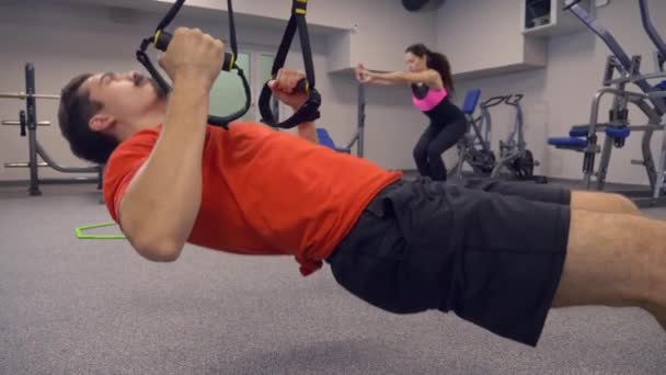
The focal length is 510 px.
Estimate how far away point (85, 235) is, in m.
2.953
